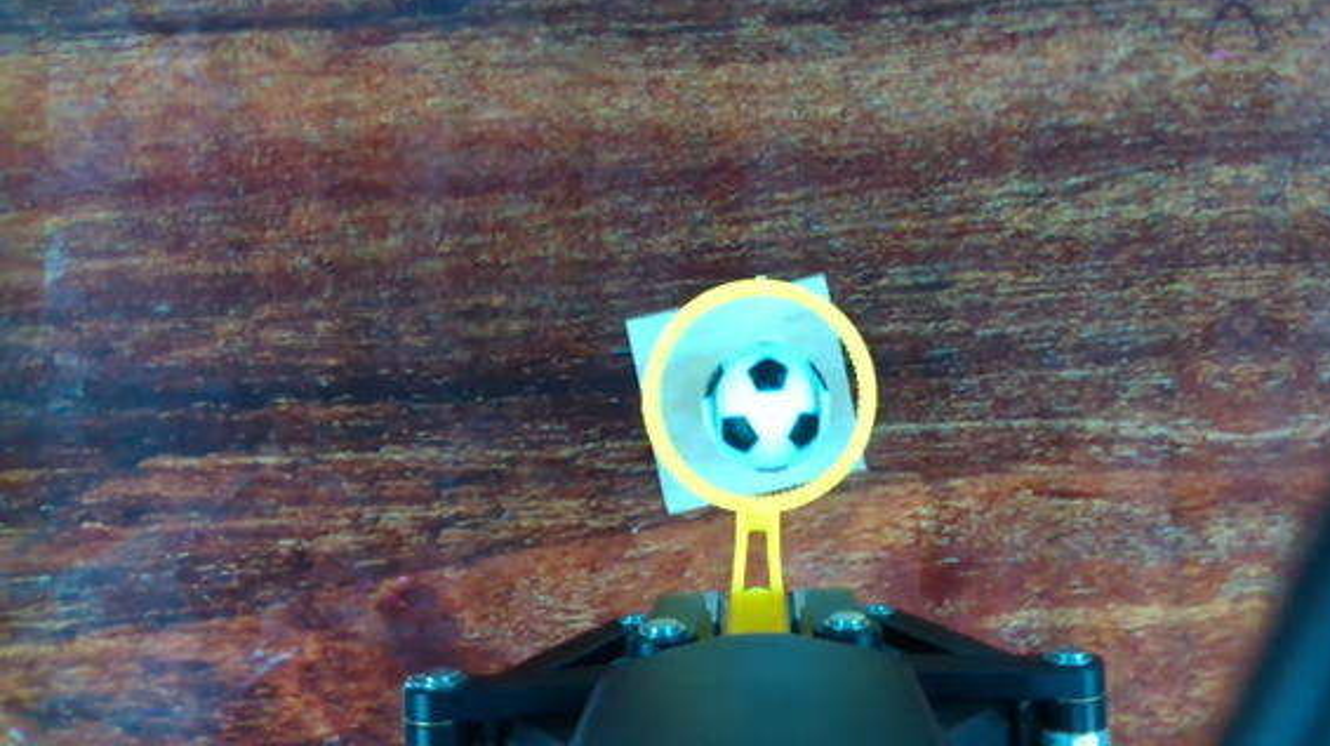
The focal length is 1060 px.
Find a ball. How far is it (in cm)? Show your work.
Location: (766, 403)
Edges: (721, 450), (811, 360)
Size in pixels = √((811 − 721)² + (450 − 360)²) = 127 px
Real size ≈ 3.4 cm
Depth = focal length × real size / size in pixels = 1060 × 3.4 / 127 = 28.4 cm
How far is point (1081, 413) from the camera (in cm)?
37.2
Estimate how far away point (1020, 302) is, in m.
0.371
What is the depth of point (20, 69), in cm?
36.7
